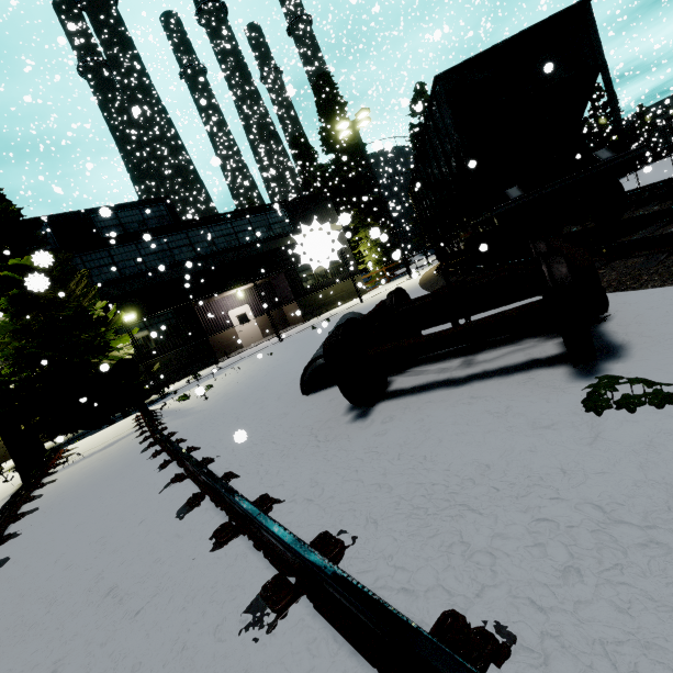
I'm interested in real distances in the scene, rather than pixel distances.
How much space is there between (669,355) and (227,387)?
29.7 feet

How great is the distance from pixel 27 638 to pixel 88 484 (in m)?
3.53

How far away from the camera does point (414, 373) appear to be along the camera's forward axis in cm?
436

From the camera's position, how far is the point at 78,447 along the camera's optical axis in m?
9.30

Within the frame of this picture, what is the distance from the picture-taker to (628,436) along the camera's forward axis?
6.21ft

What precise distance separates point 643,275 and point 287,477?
480 centimetres

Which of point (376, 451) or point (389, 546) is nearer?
point (389, 546)

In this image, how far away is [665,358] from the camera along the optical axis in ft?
8.08

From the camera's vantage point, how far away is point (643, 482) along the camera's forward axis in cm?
159

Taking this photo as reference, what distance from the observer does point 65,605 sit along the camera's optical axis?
2.36 metres

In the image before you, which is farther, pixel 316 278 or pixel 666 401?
pixel 316 278

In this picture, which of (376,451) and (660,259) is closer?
(376,451)

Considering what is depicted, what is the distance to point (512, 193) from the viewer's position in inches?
277

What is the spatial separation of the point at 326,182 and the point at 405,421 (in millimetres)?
35888

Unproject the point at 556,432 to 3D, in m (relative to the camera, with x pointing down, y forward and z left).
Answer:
(0.61, 2.20, -1.39)

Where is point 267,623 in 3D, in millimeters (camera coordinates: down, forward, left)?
(1267, 1544, 306)

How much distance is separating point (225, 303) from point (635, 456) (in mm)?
22259

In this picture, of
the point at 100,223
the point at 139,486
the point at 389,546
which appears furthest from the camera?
the point at 100,223

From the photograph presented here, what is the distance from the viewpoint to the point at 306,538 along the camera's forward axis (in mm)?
1981

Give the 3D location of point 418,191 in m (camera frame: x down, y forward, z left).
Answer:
(-6.30, 15.29, -3.58)

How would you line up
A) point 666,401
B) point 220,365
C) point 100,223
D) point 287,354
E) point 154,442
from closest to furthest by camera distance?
point 666,401, point 154,442, point 287,354, point 220,365, point 100,223

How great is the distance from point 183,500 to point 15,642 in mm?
1240

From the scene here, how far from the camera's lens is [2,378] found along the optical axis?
11168 millimetres
